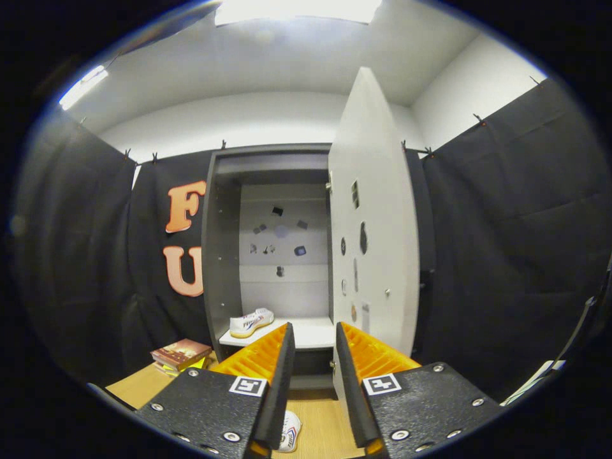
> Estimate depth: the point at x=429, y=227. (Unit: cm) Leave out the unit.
103.6
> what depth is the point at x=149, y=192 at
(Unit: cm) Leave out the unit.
95.4
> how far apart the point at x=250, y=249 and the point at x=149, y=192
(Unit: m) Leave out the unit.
0.823
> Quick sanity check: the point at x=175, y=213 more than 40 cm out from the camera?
yes
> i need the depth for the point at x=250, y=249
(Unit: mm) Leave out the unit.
734
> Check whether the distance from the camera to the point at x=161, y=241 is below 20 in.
no
